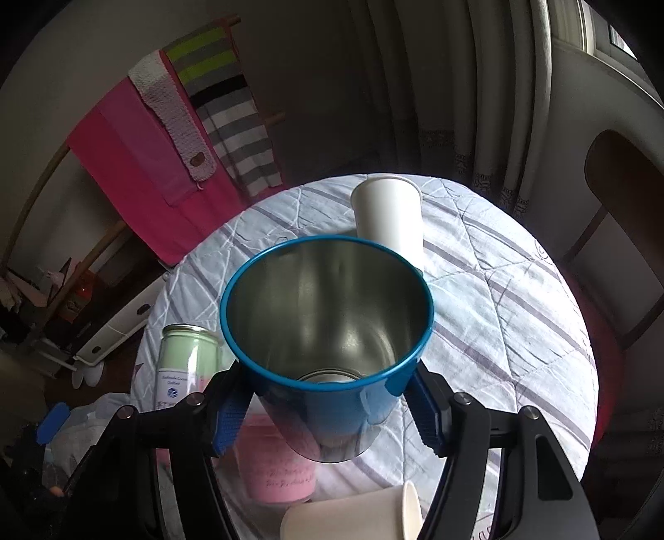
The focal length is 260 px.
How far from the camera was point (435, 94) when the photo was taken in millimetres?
635

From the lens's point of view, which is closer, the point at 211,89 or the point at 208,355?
the point at 208,355

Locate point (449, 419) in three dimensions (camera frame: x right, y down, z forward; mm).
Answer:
(39, 43, 67)

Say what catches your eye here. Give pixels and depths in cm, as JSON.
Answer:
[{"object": "counter", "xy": [519, 315], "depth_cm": 18.9}, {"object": "blue metal cup", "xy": [328, 344], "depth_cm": 14.0}, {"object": "white paper cup", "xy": [390, 216], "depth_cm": 21.3}, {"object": "pink cup", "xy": [278, 470], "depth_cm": 14.2}]

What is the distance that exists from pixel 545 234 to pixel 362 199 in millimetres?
725

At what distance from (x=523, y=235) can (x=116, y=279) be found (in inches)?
62.57

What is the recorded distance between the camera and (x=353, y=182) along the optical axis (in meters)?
0.34

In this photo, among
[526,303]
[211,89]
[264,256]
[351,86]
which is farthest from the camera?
[351,86]

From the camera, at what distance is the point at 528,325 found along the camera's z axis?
18.1 centimetres

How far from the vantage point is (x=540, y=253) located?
0.698 feet

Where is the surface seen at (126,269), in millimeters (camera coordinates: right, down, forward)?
(-1055, -80, 1044)

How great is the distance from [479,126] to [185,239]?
3.874 ft

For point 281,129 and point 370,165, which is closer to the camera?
point 281,129

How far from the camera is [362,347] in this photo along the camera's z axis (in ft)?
0.45

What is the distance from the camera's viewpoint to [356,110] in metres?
1.11

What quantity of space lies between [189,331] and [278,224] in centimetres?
18.7

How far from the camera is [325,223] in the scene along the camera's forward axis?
0.31 meters

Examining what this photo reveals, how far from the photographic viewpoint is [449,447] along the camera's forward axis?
2.37 inches
